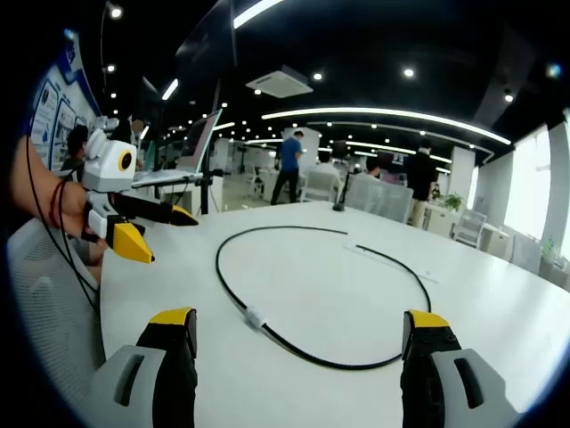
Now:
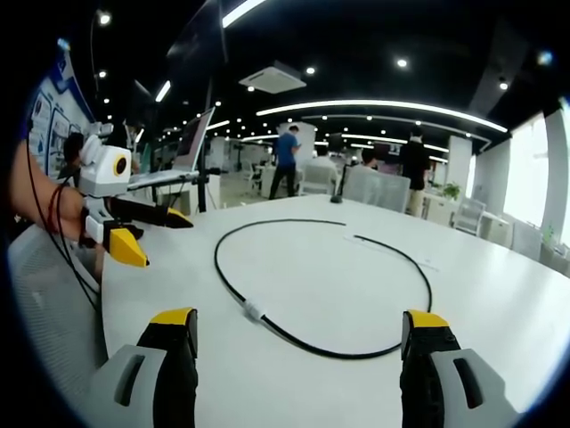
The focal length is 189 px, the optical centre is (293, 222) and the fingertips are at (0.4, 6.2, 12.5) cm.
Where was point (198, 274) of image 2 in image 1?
[199, 276]
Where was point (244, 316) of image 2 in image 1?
[244, 323]
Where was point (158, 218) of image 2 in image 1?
[162, 216]
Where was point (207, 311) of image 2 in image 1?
[207, 316]
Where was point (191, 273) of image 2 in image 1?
[193, 275]
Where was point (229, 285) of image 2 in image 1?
[230, 291]
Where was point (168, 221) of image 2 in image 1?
[173, 219]
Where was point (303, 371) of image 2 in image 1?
[302, 380]
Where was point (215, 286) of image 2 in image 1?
[216, 291]
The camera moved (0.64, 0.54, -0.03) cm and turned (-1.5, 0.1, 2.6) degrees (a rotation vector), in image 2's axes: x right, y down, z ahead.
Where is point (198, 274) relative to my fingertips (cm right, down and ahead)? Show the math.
In image 1: (199, 276)
Lens distortion: too large to triangulate
Estimated depth: about 30.0 cm
Right of the camera: about -17.1 cm
Down from the camera: about 9.3 cm
From the fingertips = (right, down, depth) - fingertips = (-17.1, 9.3, 30.0) - (0.4, 6.2, 12.5) = (-17.5, 3.1, 17.5) cm
Would the fingertips close on that exact spot? no
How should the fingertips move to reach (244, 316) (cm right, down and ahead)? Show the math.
In image 1: (244, 323)
Lens distortion: too large to triangulate
Estimated depth: about 22.6 cm
Right of the camera: about -6.6 cm
Down from the camera: about 12.6 cm
From the fingertips = (right, down, depth) - fingertips = (-6.6, 12.6, 22.6) - (0.4, 6.2, 12.5) = (-7.0, 6.4, 10.1) cm
Would the fingertips close on that exact spot? no
